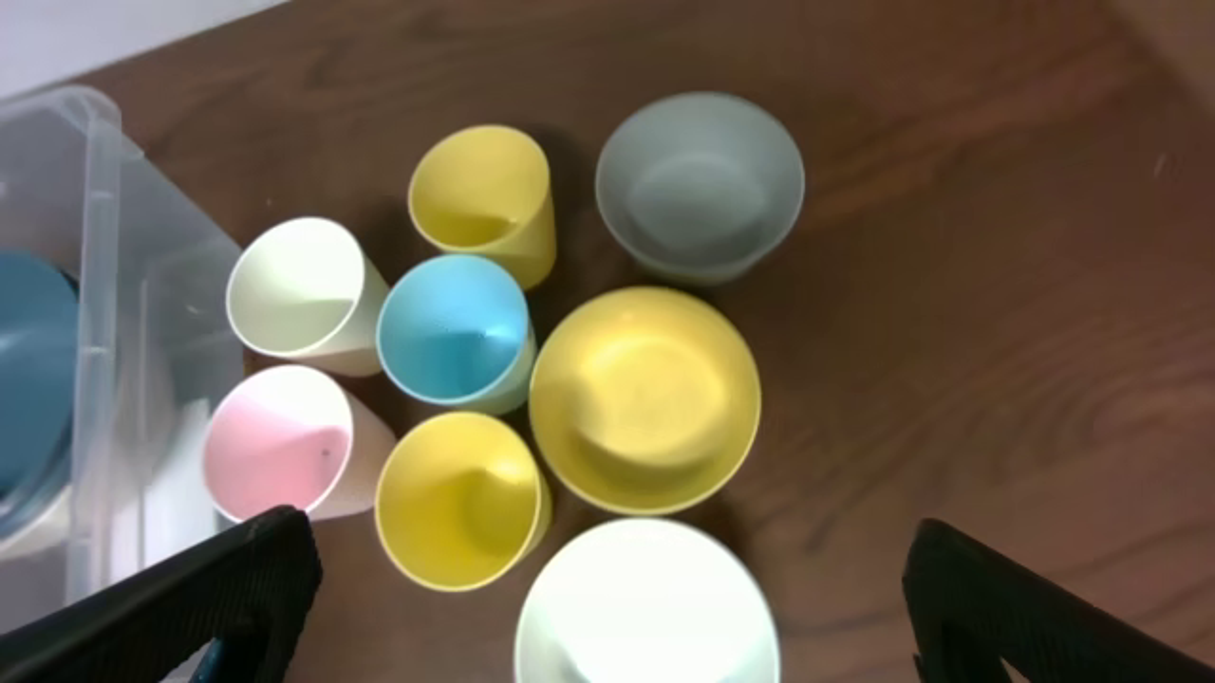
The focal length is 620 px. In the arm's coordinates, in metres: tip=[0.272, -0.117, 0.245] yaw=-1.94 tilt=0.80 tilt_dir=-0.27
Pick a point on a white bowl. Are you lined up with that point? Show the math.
White bowl: at (648, 613)
Spot straight below the gripper: (652, 571)
Gap right in the image ≈ -0.002 m
Gap up in the image ≈ -0.021 m
Image right, in the arm's axes = (cos(yaw), sin(yaw)) = (cos(-1.94), sin(-1.94)) = (-0.361, -0.933)
Image up, in the arm's axes = (-sin(yaw), cos(yaw)) = (0.933, -0.361)
Move = gap right · image right + gap up · image up = -0.002 · (-0.361, -0.933) + (-0.021) · (0.933, -0.361) = (-0.019, 0.009) m
Goal = tip + move = (0.272, -0.117) + (-0.019, 0.009) = (0.253, -0.108) m
Length of the move = √((-0.019)² + 0.009²) = 0.021 m
Lined up (within 0.02 m)? 0.021 ≥ 0.02, so no
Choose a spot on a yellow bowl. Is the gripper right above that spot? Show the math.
Yellow bowl: at (648, 376)
Spot straight below the gripper: (652, 571)
Gap right in the image ≈ 0.000 m
Gap up in the image ≈ 0.108 m
Image right, in the arm's axes = (cos(yaw), sin(yaw)) = (cos(-1.94), sin(-1.94)) = (-0.361, -0.933)
Image up, in the arm's axes = (-sin(yaw), cos(yaw)) = (0.933, -0.361)
Move = gap right · image right + gap up · image up = 0.000 · (-0.361, -0.933) + 0.108 · (0.933, -0.361) = (0.101, -0.039) m
Goal = tip + move = (0.272, -0.117) + (0.101, -0.039) = (0.373, -0.156) m
Length of the move = √(0.101² + (-0.039)²) = 0.108 m
Lined up (within 0.02 m)? 0.108 ≥ 0.02, so no
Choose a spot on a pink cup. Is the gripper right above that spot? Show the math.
Pink cup: at (300, 444)
Spot straight below the gripper: (652, 571)
Gap right in the image ≈ -0.199 m
Gap up in the image ≈ 0.067 m
Image right, in the arm's axes = (cos(yaw), sin(yaw)) = (cos(-1.94), sin(-1.94)) = (-0.361, -0.933)
Image up, in the arm's axes = (-sin(yaw), cos(yaw)) = (0.933, -0.361)
Move = gap right · image right + gap up · image up = -0.199 · (-0.361, -0.933) + 0.067 · (0.933, -0.361) = (0.134, 0.161) m
Goal = tip + move = (0.272, -0.117) + (0.134, 0.161) = (0.406, 0.044) m
Length of the move = √(0.134² + 0.161²) = 0.209 m
Lined up (within 0.02 m)? 0.209 ≥ 0.02, so no
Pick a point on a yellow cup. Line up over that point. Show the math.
Yellow cup: at (479, 186)
Spot straight below the gripper: (652, 571)
Gap right in the image ≈ -0.096 m
Gap up in the image ≈ 0.216 m
Image right, in the arm's axes = (cos(yaw), sin(yaw)) = (cos(-1.94), sin(-1.94)) = (-0.361, -0.933)
Image up, in the arm's axes = (-sin(yaw), cos(yaw)) = (0.933, -0.361)
Move = gap right · image right + gap up · image up = -0.096 · (-0.361, -0.933) + 0.216 · (0.933, -0.361) = (0.236, 0.012) m
Goal = tip + move = (0.272, -0.117) + (0.236, 0.012) = (0.508, -0.105) m
Length of the move = √(0.236² + 0.012²) = 0.236 m
Lined up to begin with (within 0.02 m)? 0.236 ≥ 0.02, so no
